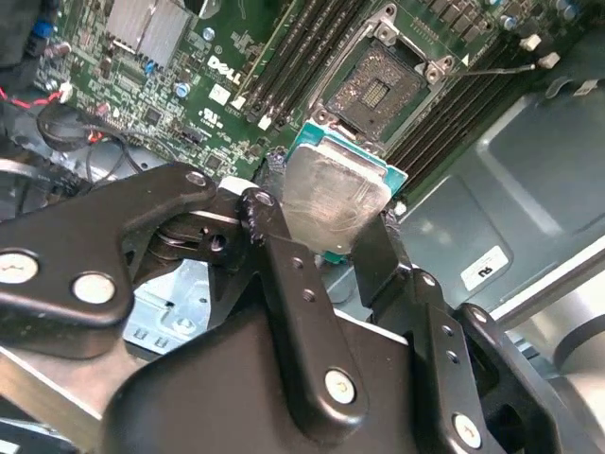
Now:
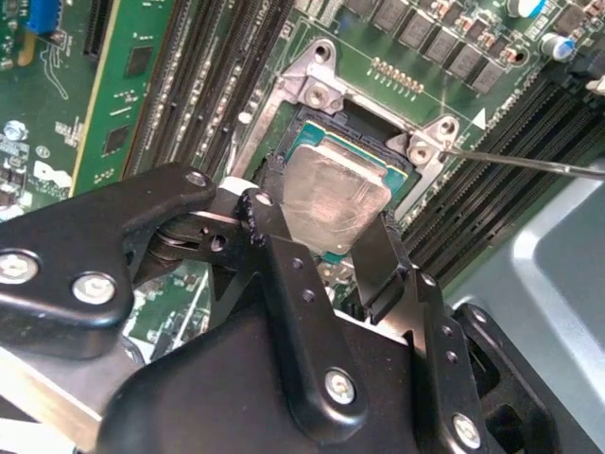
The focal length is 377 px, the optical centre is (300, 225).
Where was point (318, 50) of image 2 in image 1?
[387, 9]
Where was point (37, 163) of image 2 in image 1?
[211, 56]
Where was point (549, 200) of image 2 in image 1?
[499, 115]
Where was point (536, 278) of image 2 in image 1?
[488, 157]
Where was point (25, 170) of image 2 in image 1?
[202, 60]
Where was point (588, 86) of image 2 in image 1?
[520, 43]
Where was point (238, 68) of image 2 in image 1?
[344, 13]
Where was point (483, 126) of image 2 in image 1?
[467, 64]
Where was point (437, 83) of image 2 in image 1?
[445, 35]
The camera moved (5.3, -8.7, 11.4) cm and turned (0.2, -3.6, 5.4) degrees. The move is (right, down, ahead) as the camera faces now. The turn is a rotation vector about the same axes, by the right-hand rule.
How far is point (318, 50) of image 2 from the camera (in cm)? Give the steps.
Match in image 1: (387, 9)
Lens distortion: small
Without the rotation = (387, 9) rotated by (-0.2, 3.6, -5.4) degrees = (391, -1)
Parallax in x = 391 − 318 = 73 px
Pixels from centre = 391 − 300 = 91 px
Depth = (focal length × move right − pixels from centre × move ahead) / parallax = (377 × 5.3 − 91 × 11.4) / 73 = (1998.1 − 1037.4) / 73 = 960.7 / 73 = 13.2 cm
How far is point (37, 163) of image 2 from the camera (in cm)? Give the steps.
Match in image 1: (211, 56)
Lens distortion: small
Without the rotation = (211, 56) rotated by (-0.2, 3.6, -5.4) degrees = (221, 68)
Parallax in x = 221 − 37 = 184 px
Pixels from centre = 221 − 300 = -79 px
Depth = (focal length × move right − pixels from centre × move ahead) / parallax = (377 × 5.3 − (-79) × 11.4) / 184 = (1998.1 − (-900.6)) / 184 = 2898.7 / 184 = 15.8 cm
